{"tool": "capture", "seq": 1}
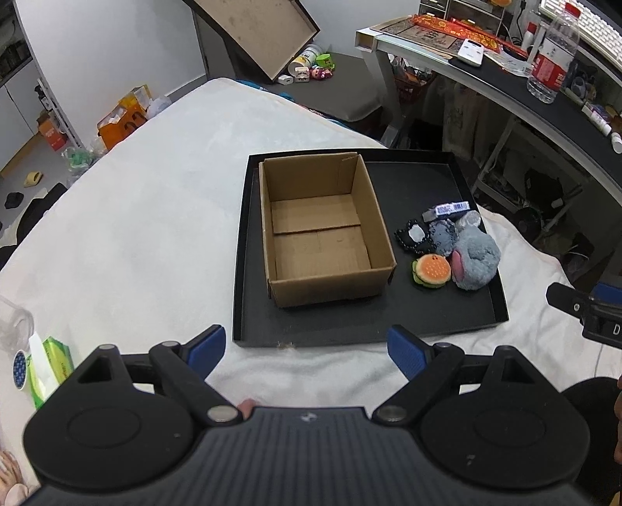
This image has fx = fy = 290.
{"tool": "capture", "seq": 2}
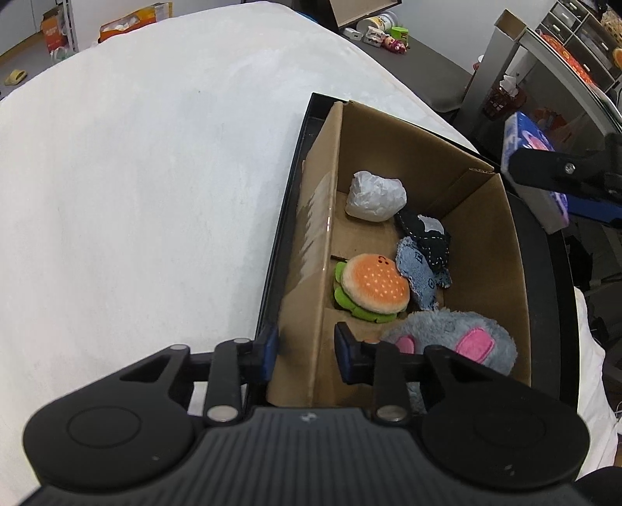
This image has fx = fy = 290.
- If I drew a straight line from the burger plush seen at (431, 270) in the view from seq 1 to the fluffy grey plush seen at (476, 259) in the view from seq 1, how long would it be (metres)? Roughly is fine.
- About 0.07 metres.
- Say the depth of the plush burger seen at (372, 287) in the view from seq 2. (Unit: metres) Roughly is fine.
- The camera is 0.19 metres from the plush burger seen at (372, 287) in the view from seq 2.
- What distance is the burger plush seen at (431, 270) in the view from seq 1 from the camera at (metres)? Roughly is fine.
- Around 0.39 metres.
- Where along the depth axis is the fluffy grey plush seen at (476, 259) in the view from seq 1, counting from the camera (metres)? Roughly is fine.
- The fluffy grey plush seen at (476, 259) in the view from seq 1 sits about 0.37 metres away.
